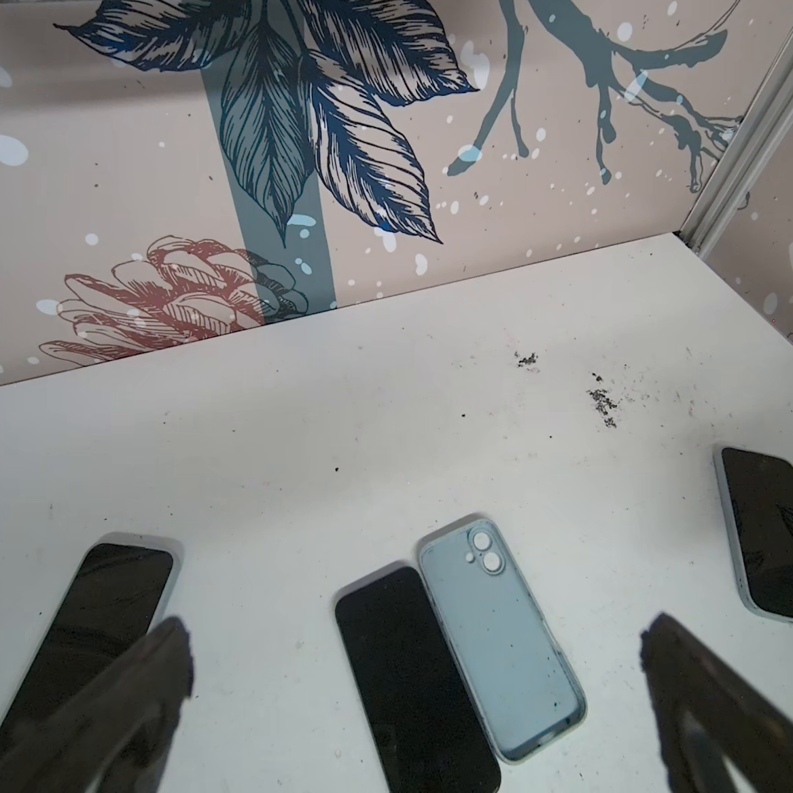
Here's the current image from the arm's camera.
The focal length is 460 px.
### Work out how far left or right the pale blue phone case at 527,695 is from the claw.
Right by 8.6 centimetres.

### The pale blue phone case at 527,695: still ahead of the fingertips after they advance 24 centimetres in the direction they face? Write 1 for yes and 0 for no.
0

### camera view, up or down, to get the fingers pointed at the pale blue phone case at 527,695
Down.

